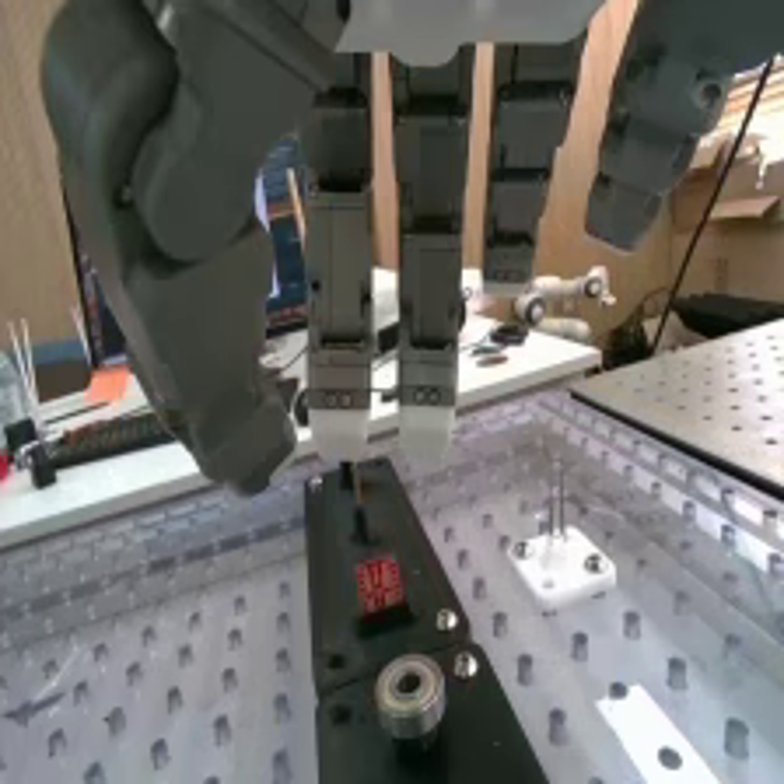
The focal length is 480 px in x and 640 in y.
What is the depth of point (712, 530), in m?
0.239
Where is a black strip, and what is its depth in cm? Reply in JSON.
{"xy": [481, 743], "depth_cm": 15.7}
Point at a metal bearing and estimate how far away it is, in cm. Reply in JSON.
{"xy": [411, 694], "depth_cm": 15.8}
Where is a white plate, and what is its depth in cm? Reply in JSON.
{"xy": [561, 568], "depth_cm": 22.5}
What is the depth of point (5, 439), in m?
0.980
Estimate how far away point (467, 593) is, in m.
0.236
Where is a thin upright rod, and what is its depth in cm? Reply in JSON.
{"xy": [358, 509], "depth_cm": 29.1}
